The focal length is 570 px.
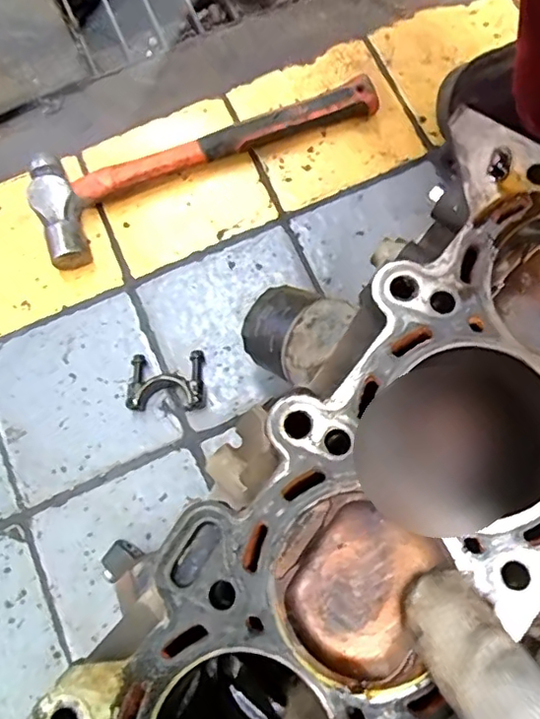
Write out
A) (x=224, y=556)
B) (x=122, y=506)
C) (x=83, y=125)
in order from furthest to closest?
(x=83, y=125), (x=122, y=506), (x=224, y=556)

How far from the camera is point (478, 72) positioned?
0.503 m

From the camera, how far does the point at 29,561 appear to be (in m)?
0.468

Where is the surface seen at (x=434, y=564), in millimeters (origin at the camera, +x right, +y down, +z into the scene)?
(62, 77, 214)

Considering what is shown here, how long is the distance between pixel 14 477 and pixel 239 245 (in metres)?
0.283

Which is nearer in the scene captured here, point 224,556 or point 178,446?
point 224,556

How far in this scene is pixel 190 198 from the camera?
53.8cm

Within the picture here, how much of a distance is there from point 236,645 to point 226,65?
1.847 feet

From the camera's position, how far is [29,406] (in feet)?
1.633

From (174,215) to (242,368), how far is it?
0.165 metres

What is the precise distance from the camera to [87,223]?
0.537 m

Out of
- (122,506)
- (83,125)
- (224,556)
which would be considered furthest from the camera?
(83,125)

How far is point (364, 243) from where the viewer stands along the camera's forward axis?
521 millimetres

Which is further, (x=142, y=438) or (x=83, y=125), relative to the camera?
(x=83, y=125)

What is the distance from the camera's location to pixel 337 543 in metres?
0.220

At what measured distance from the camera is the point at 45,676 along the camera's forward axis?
1.457 ft

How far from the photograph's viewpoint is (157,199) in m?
0.536

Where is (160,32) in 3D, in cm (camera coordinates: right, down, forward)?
(-12.7, -37.7, 65.7)

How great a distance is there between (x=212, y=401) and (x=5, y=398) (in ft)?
0.601

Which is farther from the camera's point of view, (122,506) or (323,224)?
(323,224)

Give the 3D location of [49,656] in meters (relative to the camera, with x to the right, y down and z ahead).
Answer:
(-0.174, 0.234, 0.449)

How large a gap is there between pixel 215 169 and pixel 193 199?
0.034 metres

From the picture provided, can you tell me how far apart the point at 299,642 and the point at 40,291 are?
41.9cm
